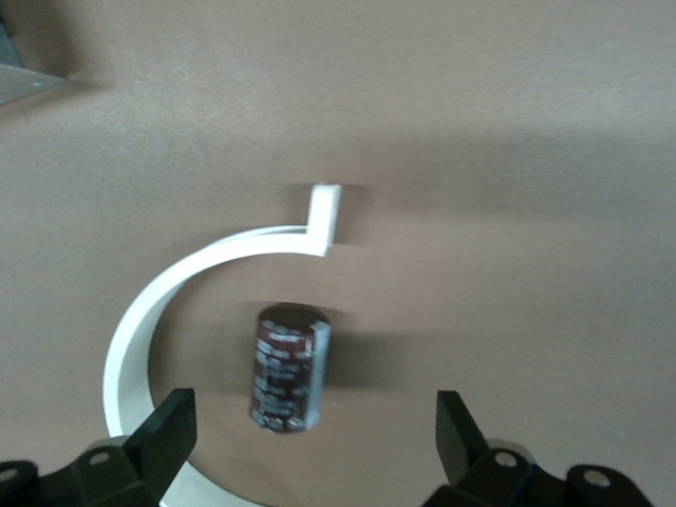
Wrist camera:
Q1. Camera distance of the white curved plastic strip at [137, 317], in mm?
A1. 160 mm or so.

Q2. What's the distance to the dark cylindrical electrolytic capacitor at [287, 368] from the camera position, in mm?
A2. Somewhere near 158 mm.

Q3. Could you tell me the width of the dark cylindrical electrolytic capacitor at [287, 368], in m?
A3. Something like 0.029 m.

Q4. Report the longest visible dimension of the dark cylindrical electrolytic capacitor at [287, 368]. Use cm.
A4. 5.3 cm, roughly.

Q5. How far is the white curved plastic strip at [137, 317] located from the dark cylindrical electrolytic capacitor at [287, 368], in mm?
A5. About 63 mm apart.

